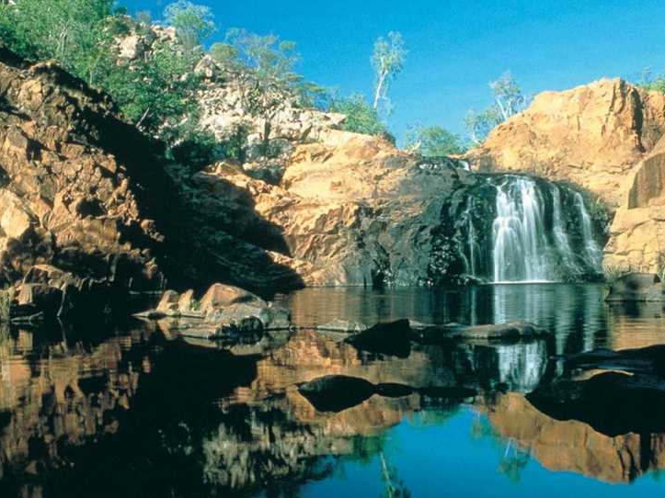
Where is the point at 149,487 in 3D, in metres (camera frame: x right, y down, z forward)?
(-2.30, 3.00, 10.19)

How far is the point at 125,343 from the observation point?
82.5 ft

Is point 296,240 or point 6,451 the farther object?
point 296,240

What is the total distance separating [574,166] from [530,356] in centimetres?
5562

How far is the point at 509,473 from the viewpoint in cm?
1115

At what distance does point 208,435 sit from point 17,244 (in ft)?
98.0

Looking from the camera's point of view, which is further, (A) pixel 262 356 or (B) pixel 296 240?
(B) pixel 296 240

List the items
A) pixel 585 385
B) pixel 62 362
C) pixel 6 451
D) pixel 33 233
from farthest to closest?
pixel 33 233 > pixel 62 362 > pixel 585 385 > pixel 6 451

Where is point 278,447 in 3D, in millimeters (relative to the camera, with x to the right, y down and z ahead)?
(-810, 2957, 12120)

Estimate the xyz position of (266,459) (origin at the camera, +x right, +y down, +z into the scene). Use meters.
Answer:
(-0.94, 3.00, 11.52)

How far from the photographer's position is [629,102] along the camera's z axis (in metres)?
73.3

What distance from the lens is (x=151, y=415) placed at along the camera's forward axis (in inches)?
560

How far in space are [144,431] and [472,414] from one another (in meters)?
5.67

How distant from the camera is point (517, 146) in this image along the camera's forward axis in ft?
254

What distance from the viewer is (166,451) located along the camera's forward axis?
11.8 meters

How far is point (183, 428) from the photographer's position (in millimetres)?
13279

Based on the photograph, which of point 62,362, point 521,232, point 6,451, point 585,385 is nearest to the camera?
point 6,451

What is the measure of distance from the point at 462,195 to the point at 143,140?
25.5 metres

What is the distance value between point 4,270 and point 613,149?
5412 cm

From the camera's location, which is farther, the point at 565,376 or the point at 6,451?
the point at 565,376

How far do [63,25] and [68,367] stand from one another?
58.8 metres

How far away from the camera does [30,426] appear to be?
13205mm

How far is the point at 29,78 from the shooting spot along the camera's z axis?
49.6 metres
